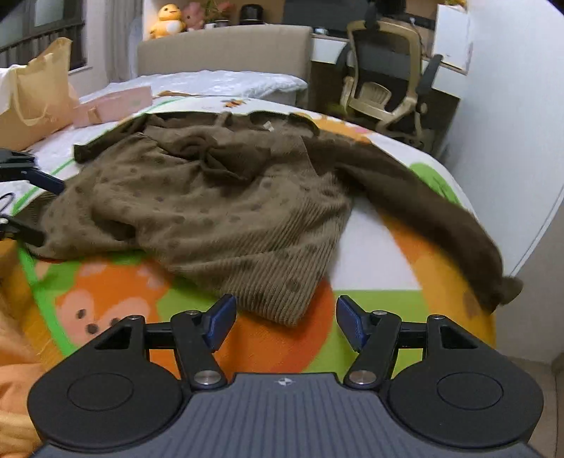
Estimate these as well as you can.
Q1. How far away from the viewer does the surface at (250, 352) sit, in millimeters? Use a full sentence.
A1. The surface at (250, 352) appears at a camera distance of 138 millimeters.

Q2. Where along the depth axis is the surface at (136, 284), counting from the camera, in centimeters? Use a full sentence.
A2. Along the camera's viewing axis, the surface at (136, 284) is 16.9 centimeters out.

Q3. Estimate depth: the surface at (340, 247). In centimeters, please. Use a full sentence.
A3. The distance from the camera to the surface at (340, 247) is 21.0 centimeters.

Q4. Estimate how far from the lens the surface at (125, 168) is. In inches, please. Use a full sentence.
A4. Measured from the camera, the surface at (125, 168) is 9.4 inches away.

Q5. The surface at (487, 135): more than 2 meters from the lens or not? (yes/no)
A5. No.

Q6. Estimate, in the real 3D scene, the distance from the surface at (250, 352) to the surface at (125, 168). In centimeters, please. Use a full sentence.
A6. Between the surface at (250, 352) and the surface at (125, 168), the distance is 22.9 centimeters.

